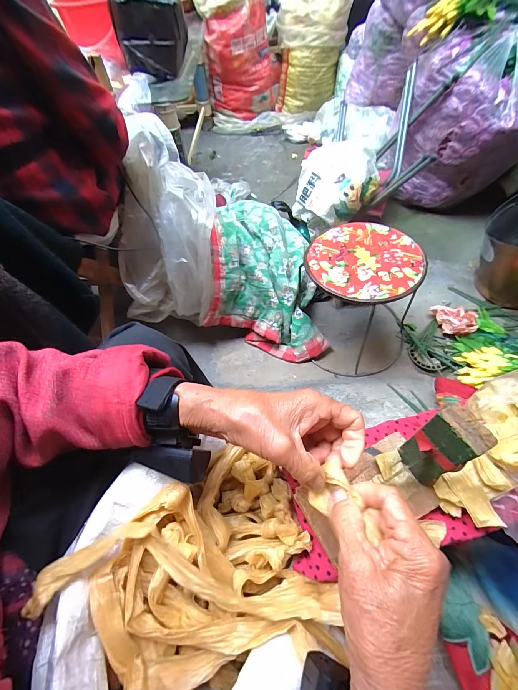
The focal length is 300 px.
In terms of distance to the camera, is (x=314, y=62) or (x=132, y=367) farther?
(x=314, y=62)

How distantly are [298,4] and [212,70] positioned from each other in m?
0.45

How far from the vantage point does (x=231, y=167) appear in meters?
1.46

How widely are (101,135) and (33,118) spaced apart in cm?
13.2

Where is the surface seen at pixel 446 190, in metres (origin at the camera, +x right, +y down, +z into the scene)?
(0.690, -0.569, 1.122)

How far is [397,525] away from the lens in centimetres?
20.5

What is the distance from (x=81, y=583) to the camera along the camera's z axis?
0.26 metres

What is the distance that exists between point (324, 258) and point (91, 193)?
54.9 centimetres

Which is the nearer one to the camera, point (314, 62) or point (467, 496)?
point (467, 496)

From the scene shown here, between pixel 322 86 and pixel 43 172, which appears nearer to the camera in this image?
pixel 43 172

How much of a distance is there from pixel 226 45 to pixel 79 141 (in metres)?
1.17

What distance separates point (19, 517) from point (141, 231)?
759 millimetres

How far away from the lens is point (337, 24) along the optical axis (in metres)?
1.34

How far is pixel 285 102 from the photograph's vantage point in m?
1.62

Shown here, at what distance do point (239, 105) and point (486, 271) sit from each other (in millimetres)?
1466

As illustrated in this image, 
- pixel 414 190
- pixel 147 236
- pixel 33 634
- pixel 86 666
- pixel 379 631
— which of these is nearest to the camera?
pixel 379 631

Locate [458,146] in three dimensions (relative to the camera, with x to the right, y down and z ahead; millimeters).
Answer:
(651, -649, 996)

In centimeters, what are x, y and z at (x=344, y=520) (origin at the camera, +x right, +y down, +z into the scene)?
(6.1, 12.4, 21.5)

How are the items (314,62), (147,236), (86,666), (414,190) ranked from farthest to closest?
(314,62) > (414,190) > (147,236) > (86,666)

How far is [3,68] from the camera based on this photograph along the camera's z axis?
48.9 centimetres

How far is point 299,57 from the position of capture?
1.45 m

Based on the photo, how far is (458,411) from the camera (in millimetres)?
234

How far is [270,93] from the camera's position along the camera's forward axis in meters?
1.58
